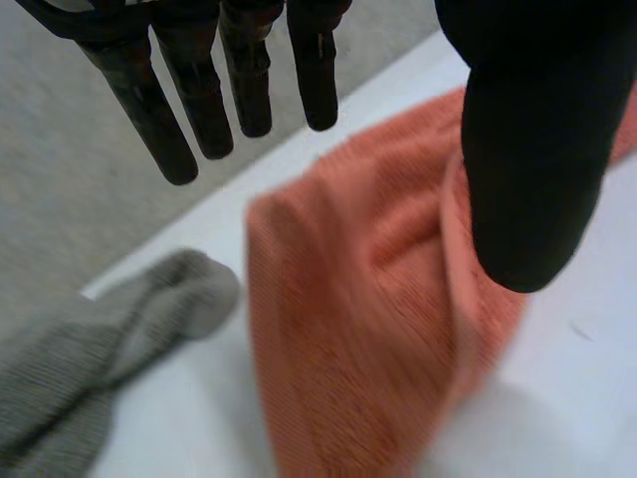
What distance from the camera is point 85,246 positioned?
1.666 ft

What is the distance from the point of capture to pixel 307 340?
15.1 centimetres

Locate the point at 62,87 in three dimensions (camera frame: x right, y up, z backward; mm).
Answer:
(-310, 187, -466)

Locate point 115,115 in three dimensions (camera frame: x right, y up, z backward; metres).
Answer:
(-0.263, 0.165, -0.501)

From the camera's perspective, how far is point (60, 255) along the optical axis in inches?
19.47

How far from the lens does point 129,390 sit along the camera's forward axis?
242 mm

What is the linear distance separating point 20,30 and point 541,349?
582 millimetres

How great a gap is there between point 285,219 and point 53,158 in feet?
1.45

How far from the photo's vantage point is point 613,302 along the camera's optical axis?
0.14 metres

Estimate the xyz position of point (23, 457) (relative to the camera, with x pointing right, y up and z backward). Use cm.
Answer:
(-14.2, -10.4, -18.7)

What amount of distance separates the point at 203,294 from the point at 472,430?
0.18 m

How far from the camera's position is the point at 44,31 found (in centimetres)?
44.8

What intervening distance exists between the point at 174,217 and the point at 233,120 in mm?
167

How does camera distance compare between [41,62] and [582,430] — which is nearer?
[582,430]

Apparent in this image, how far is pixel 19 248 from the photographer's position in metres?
0.47

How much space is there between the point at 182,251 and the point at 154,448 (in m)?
0.13

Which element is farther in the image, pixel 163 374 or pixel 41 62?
pixel 41 62

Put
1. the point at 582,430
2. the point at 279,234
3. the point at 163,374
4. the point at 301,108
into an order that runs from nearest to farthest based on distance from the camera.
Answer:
the point at 582,430, the point at 279,234, the point at 163,374, the point at 301,108

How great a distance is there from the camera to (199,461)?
0.18 m

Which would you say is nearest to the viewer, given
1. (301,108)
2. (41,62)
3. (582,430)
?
(582,430)

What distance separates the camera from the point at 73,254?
50.2 cm

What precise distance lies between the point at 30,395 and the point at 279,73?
54.1 cm

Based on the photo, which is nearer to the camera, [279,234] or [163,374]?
[279,234]
